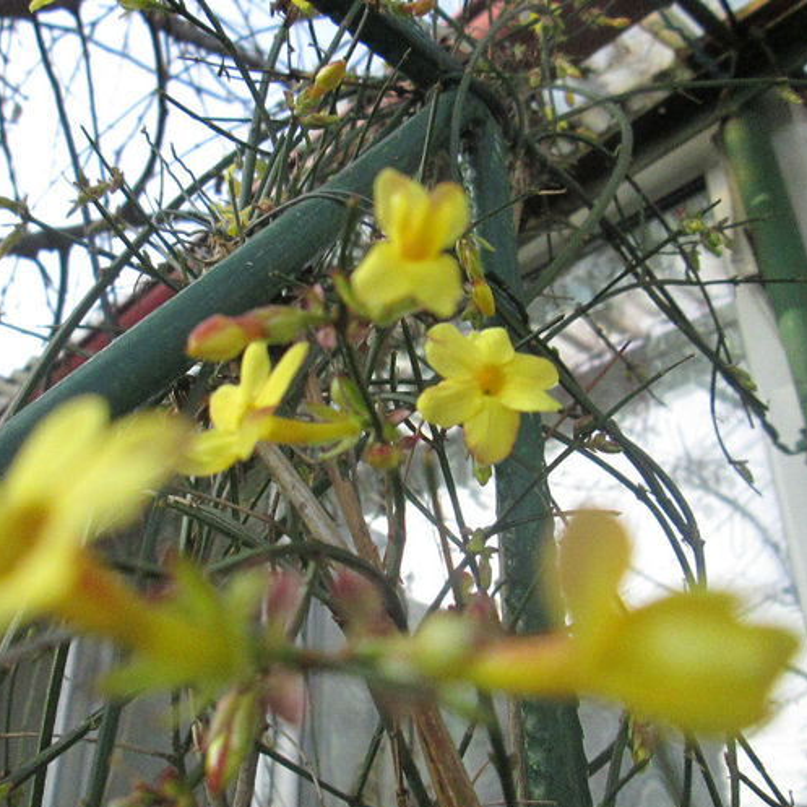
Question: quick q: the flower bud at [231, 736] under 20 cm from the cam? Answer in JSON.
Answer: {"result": true}

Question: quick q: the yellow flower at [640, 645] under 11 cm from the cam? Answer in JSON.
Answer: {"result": true}

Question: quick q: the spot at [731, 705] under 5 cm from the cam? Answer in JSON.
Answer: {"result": false}

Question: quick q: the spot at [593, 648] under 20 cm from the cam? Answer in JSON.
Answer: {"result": true}

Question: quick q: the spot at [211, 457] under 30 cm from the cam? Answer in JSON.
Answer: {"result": true}

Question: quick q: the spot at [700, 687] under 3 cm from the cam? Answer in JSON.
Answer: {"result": false}

